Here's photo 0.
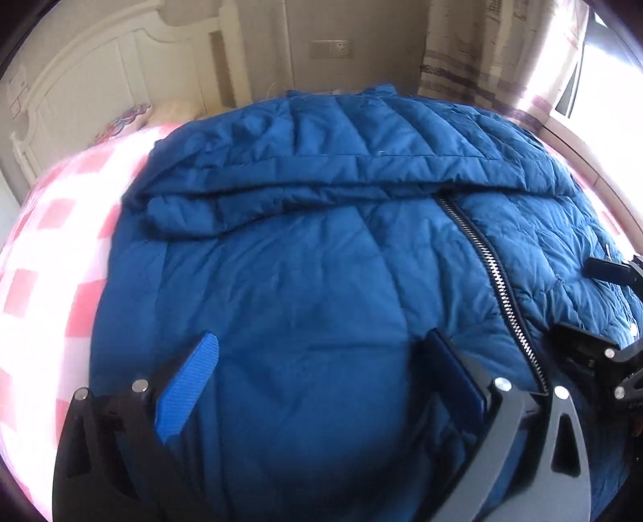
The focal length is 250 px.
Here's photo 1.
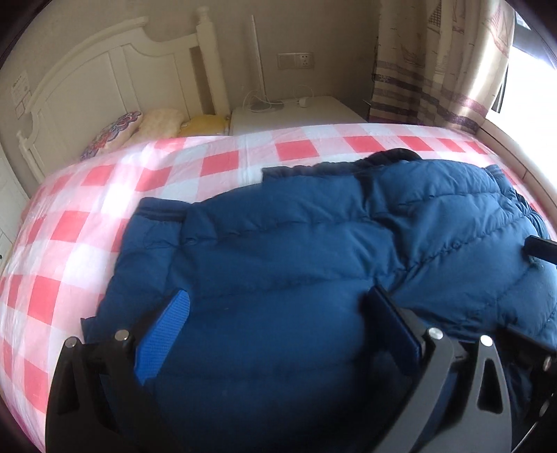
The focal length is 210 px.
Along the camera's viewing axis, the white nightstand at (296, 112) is 78cm out.
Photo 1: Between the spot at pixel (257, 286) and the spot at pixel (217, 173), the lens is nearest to the spot at pixel (257, 286).
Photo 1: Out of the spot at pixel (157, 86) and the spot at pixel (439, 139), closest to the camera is the spot at pixel (439, 139).
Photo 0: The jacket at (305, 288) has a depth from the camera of 12cm.
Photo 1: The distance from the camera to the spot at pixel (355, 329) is 9cm.
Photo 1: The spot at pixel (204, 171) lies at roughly 29cm from the camera.
